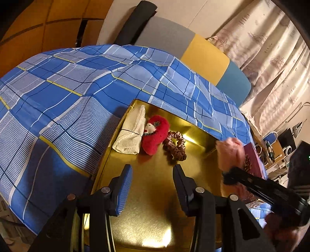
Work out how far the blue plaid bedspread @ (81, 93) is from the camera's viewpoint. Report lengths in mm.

260

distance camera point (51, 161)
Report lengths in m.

0.136

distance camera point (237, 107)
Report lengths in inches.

37.8

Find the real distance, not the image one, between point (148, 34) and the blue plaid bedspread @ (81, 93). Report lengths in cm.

81.0

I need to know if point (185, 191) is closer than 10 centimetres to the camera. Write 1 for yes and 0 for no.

1

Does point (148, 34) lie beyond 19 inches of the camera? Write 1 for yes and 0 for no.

1

